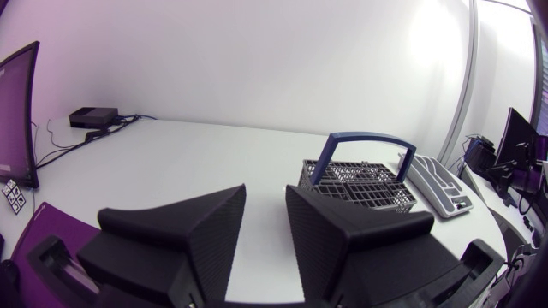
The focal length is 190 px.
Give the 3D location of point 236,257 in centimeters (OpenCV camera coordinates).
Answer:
(-4.9, 19.9, 28.0)

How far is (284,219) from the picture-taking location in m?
0.378

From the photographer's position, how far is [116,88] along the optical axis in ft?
2.145

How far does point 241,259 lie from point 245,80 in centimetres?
61.8

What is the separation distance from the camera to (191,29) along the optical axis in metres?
0.605

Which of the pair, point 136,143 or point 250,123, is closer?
point 136,143

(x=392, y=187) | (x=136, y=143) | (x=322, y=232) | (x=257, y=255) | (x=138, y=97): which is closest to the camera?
(x=322, y=232)

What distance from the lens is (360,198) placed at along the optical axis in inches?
11.41

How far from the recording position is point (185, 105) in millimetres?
736

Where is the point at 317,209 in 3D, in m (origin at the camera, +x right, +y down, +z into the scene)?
(0.018, 0.024, 0.063)

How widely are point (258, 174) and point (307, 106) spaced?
418mm

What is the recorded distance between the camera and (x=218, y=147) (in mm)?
610

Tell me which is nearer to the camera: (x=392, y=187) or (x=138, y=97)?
(x=392, y=187)

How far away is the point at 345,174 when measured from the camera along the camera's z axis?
13.58 inches

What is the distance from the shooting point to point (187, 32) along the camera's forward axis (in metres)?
0.610

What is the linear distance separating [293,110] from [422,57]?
2.651ft

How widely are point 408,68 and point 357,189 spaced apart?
33.85 inches

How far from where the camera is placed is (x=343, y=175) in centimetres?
34.0

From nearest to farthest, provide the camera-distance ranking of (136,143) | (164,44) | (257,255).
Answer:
(257,255) → (136,143) → (164,44)

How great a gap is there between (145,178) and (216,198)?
0.439m

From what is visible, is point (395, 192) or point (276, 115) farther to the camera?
point (276, 115)

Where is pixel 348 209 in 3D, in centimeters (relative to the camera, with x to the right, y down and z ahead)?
(2.8, 2.4, 6.0)

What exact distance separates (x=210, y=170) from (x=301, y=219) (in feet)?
1.460
